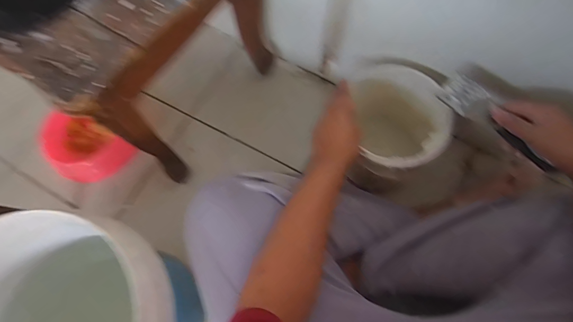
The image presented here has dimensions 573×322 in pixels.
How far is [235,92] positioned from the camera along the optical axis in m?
0.853

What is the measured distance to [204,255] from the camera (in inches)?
16.88

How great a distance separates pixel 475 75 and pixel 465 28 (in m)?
0.108

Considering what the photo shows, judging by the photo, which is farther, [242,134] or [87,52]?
[242,134]

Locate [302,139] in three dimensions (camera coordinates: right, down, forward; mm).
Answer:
(41, -57, 860)

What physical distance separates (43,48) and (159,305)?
1.126 feet

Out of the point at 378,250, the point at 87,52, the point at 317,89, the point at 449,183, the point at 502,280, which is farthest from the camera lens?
the point at 317,89

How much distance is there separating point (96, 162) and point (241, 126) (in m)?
0.344

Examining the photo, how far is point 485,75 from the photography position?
0.535 m

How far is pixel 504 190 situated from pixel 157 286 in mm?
561

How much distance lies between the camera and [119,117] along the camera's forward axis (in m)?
0.460

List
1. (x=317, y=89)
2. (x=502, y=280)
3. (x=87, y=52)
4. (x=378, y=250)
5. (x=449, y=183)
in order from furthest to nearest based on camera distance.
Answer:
1. (x=317, y=89)
2. (x=449, y=183)
3. (x=378, y=250)
4. (x=502, y=280)
5. (x=87, y=52)

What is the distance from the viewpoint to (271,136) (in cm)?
87.3

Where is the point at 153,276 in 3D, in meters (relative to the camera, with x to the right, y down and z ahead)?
(-0.164, 0.143, 0.410)

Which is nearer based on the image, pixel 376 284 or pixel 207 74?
pixel 376 284

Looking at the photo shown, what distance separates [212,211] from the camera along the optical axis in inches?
17.34

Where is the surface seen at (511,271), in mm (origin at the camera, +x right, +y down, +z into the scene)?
(303, 149, 446)

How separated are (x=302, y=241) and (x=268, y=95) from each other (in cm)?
52.4

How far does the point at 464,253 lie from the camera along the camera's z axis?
480 millimetres

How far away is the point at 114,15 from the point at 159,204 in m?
0.412

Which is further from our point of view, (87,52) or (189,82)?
(189,82)

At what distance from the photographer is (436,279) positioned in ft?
1.623

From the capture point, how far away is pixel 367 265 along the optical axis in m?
0.534
